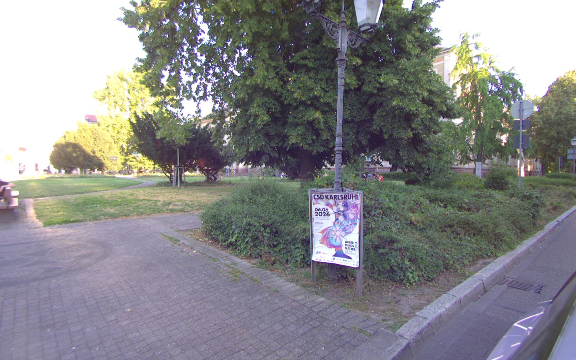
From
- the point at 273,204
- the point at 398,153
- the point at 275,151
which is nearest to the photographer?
the point at 273,204

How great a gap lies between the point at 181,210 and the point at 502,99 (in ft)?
115

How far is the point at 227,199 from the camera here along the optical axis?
19.3 feet

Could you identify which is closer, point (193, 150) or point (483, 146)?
point (193, 150)

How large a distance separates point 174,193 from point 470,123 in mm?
33681

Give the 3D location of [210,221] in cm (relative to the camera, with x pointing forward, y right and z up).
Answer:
(581, -144, -84)

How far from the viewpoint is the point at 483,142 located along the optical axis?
34028 millimetres

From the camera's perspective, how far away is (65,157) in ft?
242

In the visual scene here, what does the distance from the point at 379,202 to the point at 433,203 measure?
2.66 meters

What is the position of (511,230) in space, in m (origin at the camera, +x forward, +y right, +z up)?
(6.27, 4.79, -1.09)

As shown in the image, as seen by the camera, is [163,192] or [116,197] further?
[163,192]

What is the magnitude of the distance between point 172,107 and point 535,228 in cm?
1331

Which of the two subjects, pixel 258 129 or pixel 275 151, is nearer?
pixel 258 129

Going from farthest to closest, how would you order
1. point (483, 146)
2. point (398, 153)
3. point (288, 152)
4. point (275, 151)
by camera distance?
point (483, 146) > point (288, 152) > point (275, 151) > point (398, 153)

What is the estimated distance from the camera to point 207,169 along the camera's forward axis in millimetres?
23971

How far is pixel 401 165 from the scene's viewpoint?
11089 millimetres

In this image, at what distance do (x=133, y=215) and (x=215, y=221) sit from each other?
4245mm

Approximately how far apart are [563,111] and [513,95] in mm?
12803

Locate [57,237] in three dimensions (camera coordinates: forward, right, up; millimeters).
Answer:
(6370, -4844, -1254)

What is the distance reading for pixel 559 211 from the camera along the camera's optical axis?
10.9 m

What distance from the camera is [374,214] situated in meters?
5.63

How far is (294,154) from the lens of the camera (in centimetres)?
1557

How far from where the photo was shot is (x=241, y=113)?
38.8 ft
